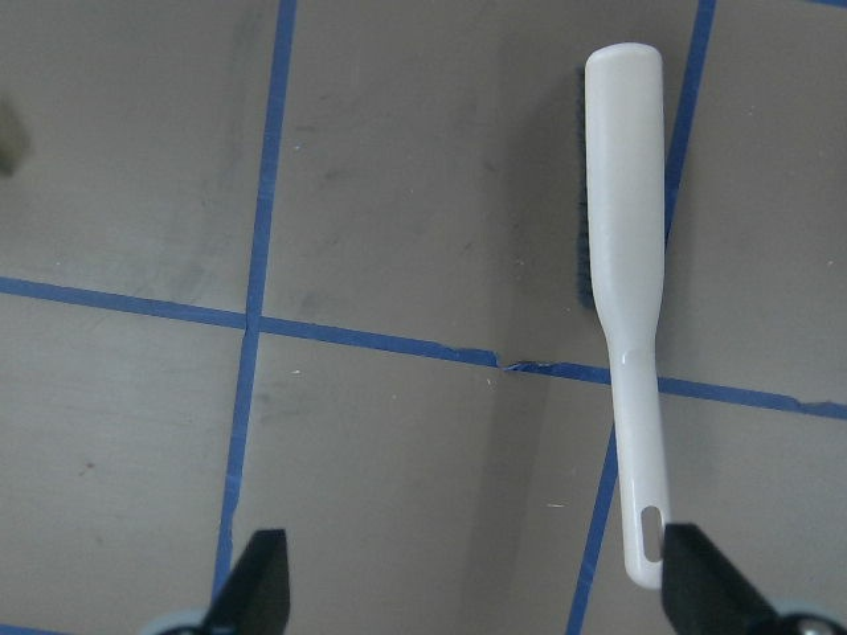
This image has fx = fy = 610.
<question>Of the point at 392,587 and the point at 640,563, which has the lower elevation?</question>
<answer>the point at 392,587</answer>
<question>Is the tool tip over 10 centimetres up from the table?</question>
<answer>yes</answer>
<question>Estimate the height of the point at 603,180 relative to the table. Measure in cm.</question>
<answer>approx. 5.2 centimetres</answer>
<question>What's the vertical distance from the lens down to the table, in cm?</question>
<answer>approx. 37.2 centimetres</answer>
